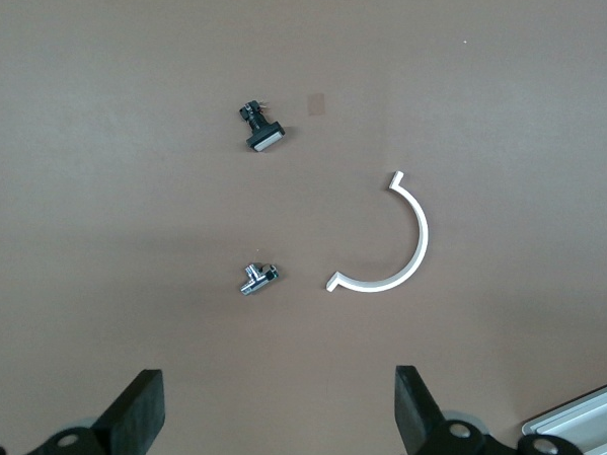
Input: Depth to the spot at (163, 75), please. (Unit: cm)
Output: About 55.2 centimeters
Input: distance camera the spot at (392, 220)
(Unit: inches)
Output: About 21.9 inches
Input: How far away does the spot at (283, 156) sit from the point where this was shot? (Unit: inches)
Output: About 21.9 inches
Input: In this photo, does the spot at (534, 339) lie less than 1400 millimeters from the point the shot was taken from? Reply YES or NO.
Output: YES
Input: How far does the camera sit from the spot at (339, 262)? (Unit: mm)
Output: About 570 millimeters
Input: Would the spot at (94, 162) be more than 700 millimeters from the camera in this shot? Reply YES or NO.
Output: NO
